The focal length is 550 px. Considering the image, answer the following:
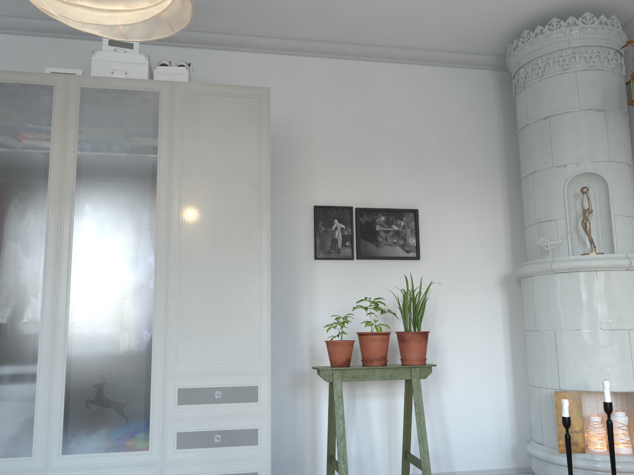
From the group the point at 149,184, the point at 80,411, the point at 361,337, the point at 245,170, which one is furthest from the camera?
the point at 149,184

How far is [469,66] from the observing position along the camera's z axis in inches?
150

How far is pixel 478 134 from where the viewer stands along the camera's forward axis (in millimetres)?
3756

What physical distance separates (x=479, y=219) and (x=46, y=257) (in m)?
2.61

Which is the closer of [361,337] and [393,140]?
[361,337]

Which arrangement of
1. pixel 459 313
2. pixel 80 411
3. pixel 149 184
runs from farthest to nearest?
pixel 149 184 → pixel 80 411 → pixel 459 313

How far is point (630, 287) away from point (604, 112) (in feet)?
3.27

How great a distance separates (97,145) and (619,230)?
4.56 meters

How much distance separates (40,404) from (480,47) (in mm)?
3311

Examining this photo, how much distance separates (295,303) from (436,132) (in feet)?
4.94

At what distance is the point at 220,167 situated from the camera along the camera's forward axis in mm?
2653

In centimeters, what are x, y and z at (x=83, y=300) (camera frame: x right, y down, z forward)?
(-204, 46, 480)

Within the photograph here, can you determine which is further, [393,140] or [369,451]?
[393,140]

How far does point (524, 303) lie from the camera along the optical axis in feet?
10.7

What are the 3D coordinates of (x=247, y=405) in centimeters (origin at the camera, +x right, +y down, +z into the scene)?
(-32, 72, 251)

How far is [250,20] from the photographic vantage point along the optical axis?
331 cm

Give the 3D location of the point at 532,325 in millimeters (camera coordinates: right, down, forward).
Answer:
(1241, 451, 3166)

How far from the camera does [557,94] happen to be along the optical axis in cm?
318

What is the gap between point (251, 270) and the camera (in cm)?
261

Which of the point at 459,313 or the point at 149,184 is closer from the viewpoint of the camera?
the point at 459,313

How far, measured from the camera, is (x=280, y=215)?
135 inches

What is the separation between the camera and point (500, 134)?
3784mm

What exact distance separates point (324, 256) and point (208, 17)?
1593 millimetres
